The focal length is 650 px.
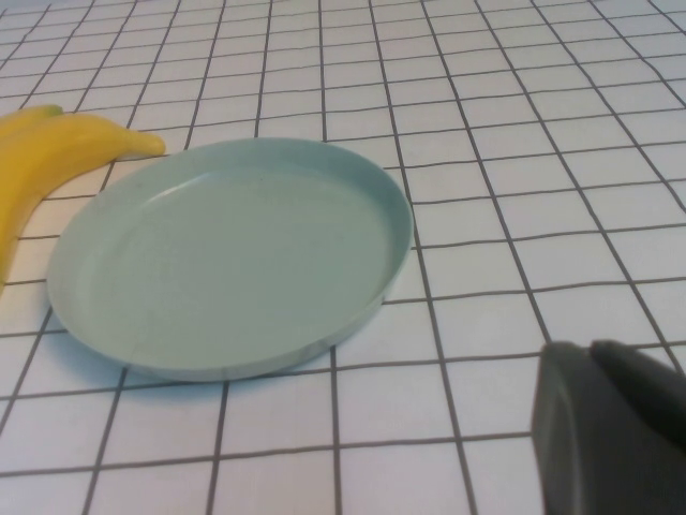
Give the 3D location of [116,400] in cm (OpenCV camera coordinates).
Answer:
(-10.1, 5.8, 29.5)

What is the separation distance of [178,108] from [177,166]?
110mm

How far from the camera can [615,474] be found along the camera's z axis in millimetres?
74

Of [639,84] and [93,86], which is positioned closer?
[639,84]

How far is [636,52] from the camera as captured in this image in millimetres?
500

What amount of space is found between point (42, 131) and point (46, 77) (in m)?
0.180

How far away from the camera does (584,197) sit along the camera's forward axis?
0.373 metres

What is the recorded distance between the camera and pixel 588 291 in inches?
12.55

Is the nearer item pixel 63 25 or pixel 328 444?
pixel 328 444

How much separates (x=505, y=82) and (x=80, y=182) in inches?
12.13

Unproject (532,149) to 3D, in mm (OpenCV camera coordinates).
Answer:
(121, -77, 414)

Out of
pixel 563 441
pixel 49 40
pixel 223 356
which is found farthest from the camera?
pixel 49 40

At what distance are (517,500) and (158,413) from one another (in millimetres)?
154

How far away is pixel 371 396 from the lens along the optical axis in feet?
0.930

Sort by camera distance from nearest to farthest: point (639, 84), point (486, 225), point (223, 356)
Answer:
1. point (223, 356)
2. point (486, 225)
3. point (639, 84)

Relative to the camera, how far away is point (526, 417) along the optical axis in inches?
10.58

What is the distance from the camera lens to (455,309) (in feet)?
1.040

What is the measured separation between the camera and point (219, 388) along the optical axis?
294 millimetres

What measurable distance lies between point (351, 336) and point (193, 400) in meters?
0.078

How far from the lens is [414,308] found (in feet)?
1.051

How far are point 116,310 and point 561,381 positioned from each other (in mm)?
278

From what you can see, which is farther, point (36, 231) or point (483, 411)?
point (36, 231)

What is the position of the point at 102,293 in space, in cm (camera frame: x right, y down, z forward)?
(-12.5, 1.2, 34.4)
